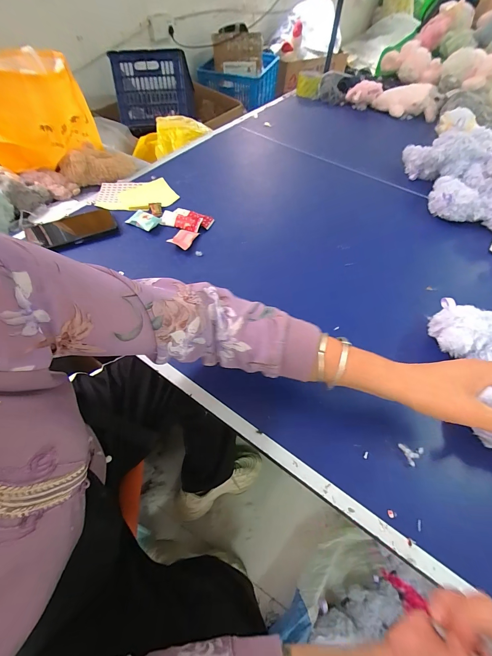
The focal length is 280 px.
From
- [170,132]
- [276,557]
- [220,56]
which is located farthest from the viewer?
[220,56]

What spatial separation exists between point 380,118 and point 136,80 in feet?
3.35

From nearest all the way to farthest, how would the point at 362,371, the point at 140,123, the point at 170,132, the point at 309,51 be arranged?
the point at 362,371
the point at 170,132
the point at 140,123
the point at 309,51

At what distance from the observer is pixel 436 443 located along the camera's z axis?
38.8 cm

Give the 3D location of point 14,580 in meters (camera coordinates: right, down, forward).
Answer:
(-0.180, 0.197, 0.219)

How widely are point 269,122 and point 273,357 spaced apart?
0.90 meters

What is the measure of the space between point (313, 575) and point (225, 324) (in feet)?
2.20

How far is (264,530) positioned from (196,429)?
14.53 inches

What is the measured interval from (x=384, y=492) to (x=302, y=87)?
1.27m

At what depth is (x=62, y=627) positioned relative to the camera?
1.072 ft

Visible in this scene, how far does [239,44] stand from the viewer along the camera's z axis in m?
1.61

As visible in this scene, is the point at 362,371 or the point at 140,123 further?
the point at 140,123

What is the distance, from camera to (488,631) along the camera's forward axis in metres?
0.21

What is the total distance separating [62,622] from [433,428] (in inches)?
20.74

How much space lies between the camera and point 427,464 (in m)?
0.37

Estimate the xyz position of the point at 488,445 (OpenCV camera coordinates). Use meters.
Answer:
(0.324, 0.157, 0.374)

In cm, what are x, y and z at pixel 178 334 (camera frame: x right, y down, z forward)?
(-7.2, 0.7, 29.7)

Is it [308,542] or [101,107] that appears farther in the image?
[101,107]

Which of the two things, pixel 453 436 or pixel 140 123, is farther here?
pixel 140 123

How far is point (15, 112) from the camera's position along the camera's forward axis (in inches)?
22.17

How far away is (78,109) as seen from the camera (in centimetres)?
62.2

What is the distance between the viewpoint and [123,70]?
3.866ft

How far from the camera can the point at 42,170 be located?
0.64 m
